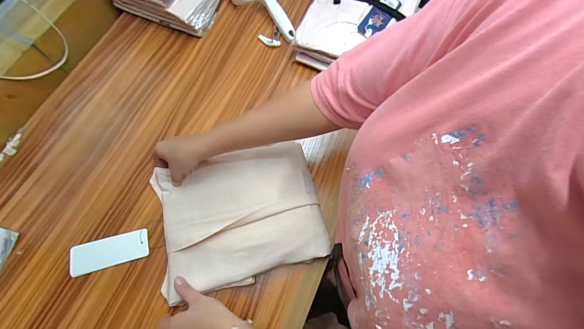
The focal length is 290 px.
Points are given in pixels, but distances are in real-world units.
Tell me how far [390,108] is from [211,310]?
1.096 feet

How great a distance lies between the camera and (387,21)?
579 mm

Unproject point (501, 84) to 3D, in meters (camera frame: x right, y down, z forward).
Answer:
(0.129, -0.049, 0.174)

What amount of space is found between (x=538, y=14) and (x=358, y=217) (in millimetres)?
196

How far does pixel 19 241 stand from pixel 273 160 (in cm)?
43.1

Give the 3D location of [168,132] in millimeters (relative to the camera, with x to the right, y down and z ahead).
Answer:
(-233, -61, 559)

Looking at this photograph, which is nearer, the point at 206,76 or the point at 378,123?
the point at 378,123

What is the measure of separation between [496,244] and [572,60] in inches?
4.17

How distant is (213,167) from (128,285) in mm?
224

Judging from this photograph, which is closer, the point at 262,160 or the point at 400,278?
the point at 400,278

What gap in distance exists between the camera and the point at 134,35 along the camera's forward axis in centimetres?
63.1

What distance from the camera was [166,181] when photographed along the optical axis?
519 millimetres

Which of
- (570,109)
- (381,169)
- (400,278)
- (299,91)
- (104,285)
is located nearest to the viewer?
(570,109)

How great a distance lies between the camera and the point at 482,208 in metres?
0.184

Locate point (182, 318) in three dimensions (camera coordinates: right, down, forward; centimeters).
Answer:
(-14.2, 20.0, 39.3)

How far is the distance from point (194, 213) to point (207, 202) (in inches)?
1.06

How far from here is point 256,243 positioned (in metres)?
0.454

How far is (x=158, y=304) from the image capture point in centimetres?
46.5

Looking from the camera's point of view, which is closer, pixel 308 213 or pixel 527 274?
pixel 527 274

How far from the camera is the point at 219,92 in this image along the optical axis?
1.946 ft

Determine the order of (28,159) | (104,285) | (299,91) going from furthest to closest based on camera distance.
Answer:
(28,159) → (104,285) → (299,91)

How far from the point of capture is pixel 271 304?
1.558ft

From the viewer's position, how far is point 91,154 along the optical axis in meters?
0.559
